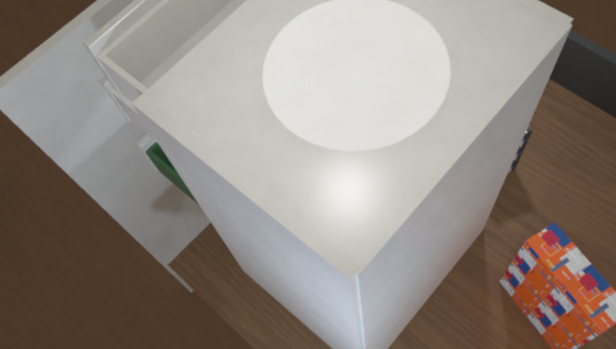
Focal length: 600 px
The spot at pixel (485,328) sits 110.6 centimeters from the camera.
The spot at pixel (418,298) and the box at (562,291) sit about 23.1 centimeters from each other.
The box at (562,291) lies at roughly 91.7 centimeters from the camera.
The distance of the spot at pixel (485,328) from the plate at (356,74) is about 67.1 centimeters.
